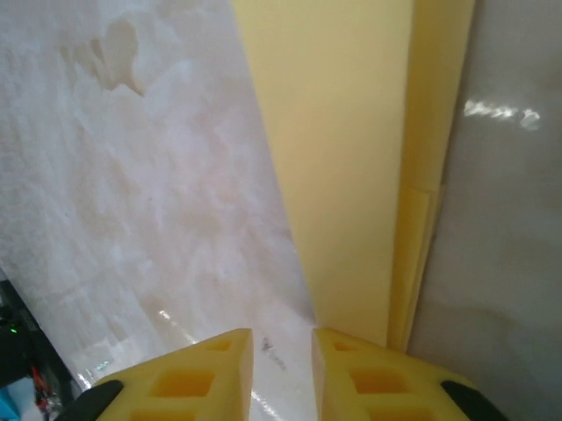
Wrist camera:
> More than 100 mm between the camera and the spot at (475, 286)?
no
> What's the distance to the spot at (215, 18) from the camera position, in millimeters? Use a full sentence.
From the viewpoint of this photo, the spot at (215, 18) is 97 mm away.
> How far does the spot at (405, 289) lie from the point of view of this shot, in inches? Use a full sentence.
From the lens, the spot at (405, 289) is about 3 in away.
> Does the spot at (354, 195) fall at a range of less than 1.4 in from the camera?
no
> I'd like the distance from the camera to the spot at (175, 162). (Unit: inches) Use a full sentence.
Looking through the camera, the spot at (175, 162) is about 5 in away.
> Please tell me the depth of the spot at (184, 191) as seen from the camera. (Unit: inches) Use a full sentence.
The spot at (184, 191) appears at a camera distance of 5 in.
